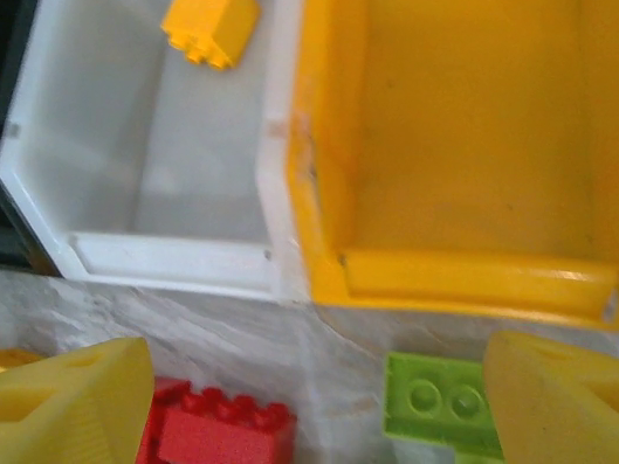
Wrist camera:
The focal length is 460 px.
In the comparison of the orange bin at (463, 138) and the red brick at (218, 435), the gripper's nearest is the red brick.
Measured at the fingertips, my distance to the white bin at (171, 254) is 11.5 cm.
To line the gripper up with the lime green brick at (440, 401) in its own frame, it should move 4.9 cm right and 8.1 cm down.
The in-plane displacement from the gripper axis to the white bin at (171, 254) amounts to 6.0 cm left and 3.6 cm down.
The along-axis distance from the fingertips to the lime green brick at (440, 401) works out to 5.5 cm.
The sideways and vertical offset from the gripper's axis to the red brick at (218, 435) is 3.8 cm left and 9.3 cm down.
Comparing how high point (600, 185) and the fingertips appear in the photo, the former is higher.
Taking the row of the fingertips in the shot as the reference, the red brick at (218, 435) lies below it.
